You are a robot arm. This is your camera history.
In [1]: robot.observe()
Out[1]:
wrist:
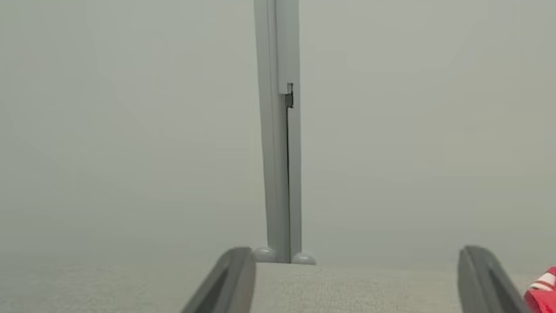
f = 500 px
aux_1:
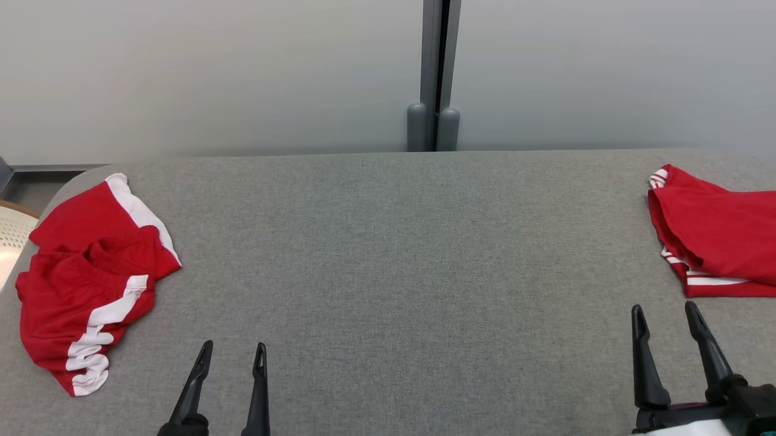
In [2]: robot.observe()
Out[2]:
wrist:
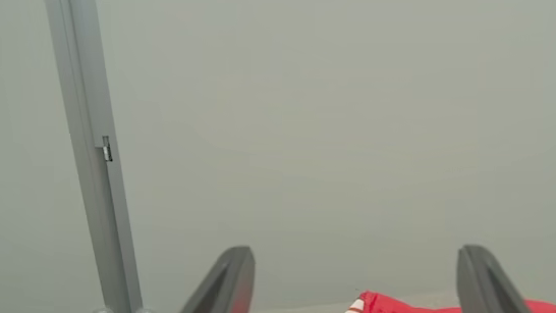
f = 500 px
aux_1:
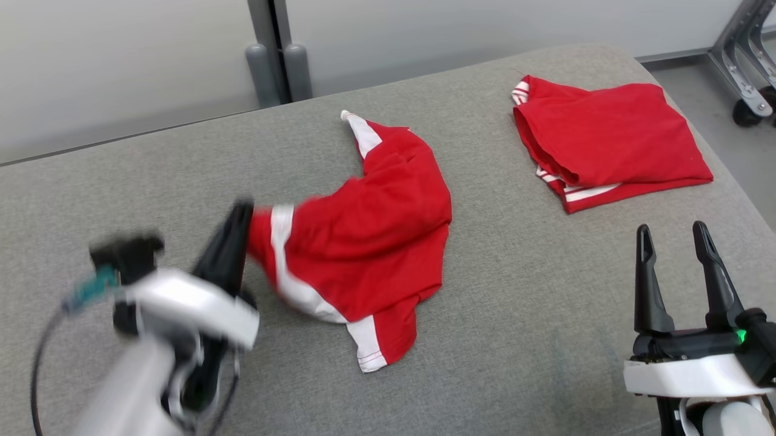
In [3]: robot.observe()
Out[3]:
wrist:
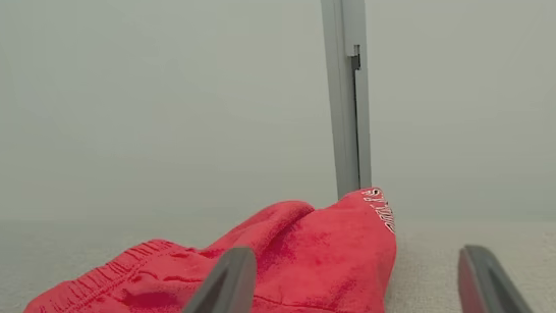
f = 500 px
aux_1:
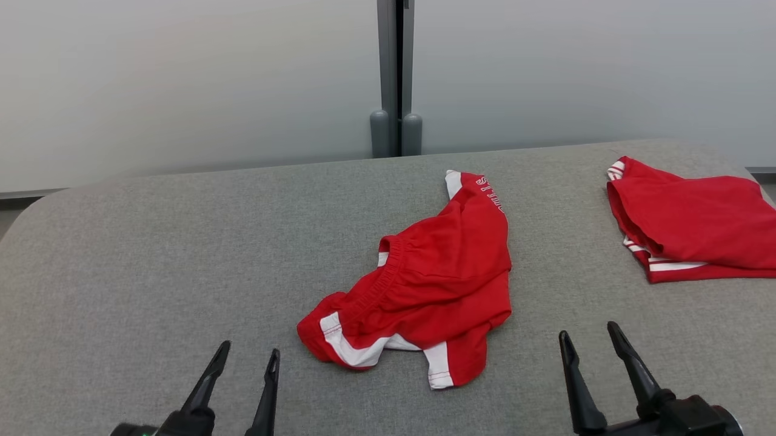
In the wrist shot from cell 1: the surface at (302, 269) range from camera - 47.1 cm.
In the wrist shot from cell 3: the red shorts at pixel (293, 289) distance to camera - 27.2 cm.
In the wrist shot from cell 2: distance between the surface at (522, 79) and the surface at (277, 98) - 36.9 cm.
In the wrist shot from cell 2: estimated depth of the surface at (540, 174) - 76.0 cm.
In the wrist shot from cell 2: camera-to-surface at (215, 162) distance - 74.8 cm.
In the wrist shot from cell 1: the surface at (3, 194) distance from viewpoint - 89.8 cm.
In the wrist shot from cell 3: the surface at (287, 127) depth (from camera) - 82.1 cm.
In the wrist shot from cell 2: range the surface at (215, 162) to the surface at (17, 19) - 30.7 cm.
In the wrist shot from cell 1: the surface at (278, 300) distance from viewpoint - 40.8 cm.
